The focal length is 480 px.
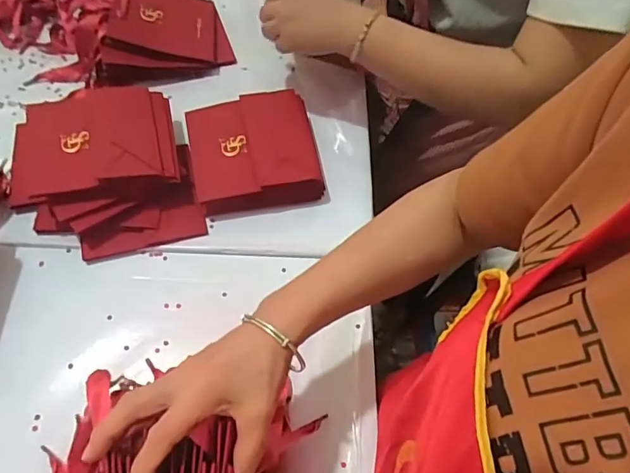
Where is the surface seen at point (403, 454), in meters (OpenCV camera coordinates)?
(0.063, 0.158, 0.341)

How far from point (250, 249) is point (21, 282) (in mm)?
251

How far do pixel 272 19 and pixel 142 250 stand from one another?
31.5 centimetres

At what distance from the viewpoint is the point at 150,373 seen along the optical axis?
46.0 centimetres

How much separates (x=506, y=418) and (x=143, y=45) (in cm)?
65.0

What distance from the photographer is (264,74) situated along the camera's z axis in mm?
712

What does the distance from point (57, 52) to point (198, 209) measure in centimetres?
36.0

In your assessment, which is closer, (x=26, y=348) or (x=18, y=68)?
(x=26, y=348)

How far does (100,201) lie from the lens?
1.685 ft

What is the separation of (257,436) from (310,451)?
14.8cm

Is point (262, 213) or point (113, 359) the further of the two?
point (262, 213)

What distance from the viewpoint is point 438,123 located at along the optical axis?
689mm

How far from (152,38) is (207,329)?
423 millimetres

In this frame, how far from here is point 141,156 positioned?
1.709 ft

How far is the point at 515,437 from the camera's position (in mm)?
182

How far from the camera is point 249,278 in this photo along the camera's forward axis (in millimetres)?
534

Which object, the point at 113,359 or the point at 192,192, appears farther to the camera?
the point at 192,192

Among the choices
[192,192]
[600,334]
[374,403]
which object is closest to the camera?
[600,334]

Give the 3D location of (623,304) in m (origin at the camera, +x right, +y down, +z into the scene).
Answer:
(0.107, 0.024, 0.170)

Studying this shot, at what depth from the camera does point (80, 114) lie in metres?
0.556

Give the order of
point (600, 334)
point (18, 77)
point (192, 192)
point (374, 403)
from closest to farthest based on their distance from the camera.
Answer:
point (600, 334)
point (374, 403)
point (192, 192)
point (18, 77)

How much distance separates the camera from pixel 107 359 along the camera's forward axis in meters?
0.466

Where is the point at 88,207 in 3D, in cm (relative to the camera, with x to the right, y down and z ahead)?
(-24.5, -3.1, 51.1)
